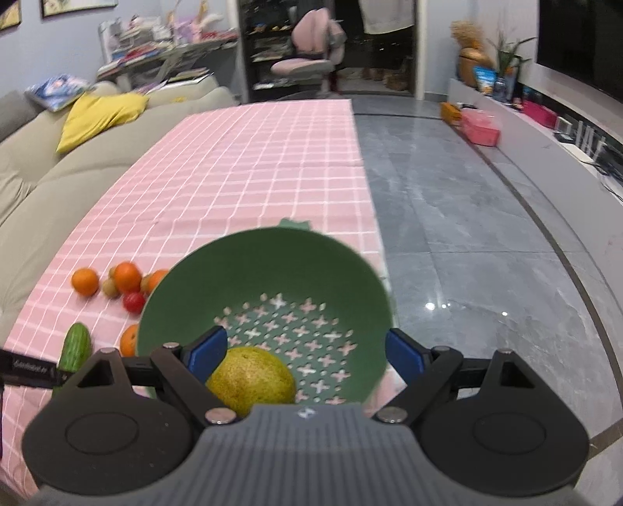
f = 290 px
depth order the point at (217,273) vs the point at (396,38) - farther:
the point at (396,38)
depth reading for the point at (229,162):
0.567 m
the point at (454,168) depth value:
1.337 m
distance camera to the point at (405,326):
0.747 m
